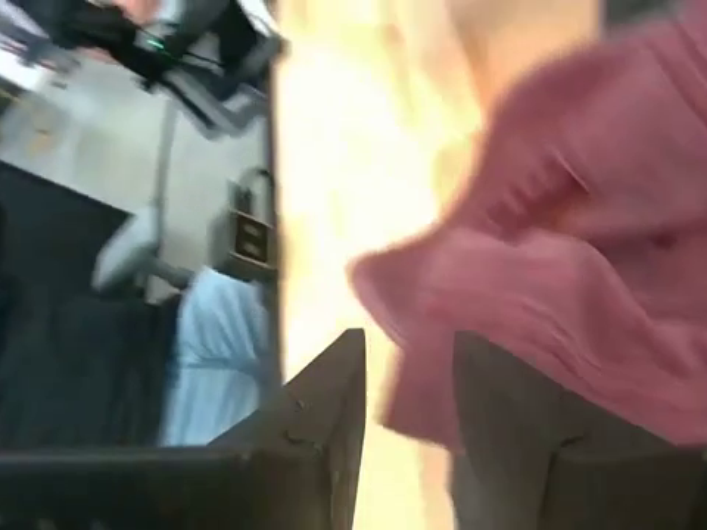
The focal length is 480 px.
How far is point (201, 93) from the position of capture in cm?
135.4

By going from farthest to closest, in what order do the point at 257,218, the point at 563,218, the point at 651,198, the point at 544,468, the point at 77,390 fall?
the point at 77,390
the point at 257,218
the point at 563,218
the point at 651,198
the point at 544,468

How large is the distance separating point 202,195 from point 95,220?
0.55 metres

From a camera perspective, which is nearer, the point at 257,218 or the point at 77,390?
the point at 257,218

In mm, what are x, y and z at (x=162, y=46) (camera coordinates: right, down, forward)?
(-278, -320, 706)

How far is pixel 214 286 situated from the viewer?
768 millimetres

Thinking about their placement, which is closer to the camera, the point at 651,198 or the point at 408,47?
the point at 651,198

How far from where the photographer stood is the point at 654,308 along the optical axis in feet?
0.59

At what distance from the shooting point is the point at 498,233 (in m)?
0.22

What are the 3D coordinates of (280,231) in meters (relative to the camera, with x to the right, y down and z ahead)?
(-0.063, -0.029, 0.418)

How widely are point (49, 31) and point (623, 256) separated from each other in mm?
783

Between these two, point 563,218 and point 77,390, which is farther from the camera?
point 77,390

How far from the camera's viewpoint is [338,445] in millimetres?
63

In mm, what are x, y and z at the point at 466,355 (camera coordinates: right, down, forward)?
(22, 18, 93)

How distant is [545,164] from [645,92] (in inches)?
2.17

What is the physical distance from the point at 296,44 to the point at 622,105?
1.359ft

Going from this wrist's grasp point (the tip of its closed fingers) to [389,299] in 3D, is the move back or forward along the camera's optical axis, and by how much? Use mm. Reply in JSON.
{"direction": "forward", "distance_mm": 80}

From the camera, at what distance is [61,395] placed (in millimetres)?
640

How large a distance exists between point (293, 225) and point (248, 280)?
0.06 metres

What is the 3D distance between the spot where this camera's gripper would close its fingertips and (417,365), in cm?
2.2

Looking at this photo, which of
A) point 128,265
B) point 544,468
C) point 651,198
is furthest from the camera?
point 128,265

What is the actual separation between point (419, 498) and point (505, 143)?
20.1 centimetres

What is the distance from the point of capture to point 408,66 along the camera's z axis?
1.256 ft

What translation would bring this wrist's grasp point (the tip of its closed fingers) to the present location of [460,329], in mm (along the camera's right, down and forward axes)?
(16, -1, 25)

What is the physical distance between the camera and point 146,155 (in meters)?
2.87

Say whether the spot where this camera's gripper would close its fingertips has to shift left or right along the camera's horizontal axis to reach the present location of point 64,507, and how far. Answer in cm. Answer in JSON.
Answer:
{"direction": "left", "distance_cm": 3.6}

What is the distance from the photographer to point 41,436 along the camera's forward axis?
614mm
